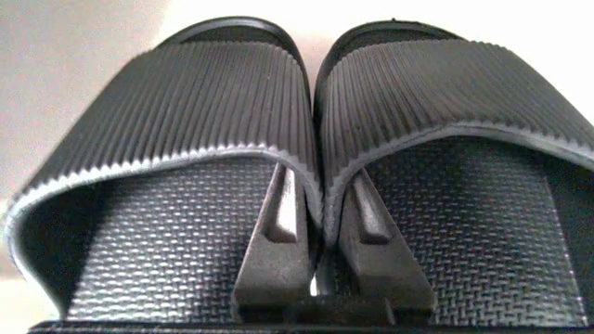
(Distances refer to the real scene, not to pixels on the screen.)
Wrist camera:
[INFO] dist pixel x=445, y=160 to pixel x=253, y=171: 8.1cm
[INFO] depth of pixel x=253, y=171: 12.3cm
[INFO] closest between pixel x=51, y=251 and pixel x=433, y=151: pixel x=51, y=251
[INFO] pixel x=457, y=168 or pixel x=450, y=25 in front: pixel x=457, y=168
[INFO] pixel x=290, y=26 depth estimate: 23.5cm
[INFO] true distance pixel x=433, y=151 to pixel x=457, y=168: 1.1cm
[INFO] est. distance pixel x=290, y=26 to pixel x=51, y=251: 20.7cm
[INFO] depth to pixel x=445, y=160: 12.9cm
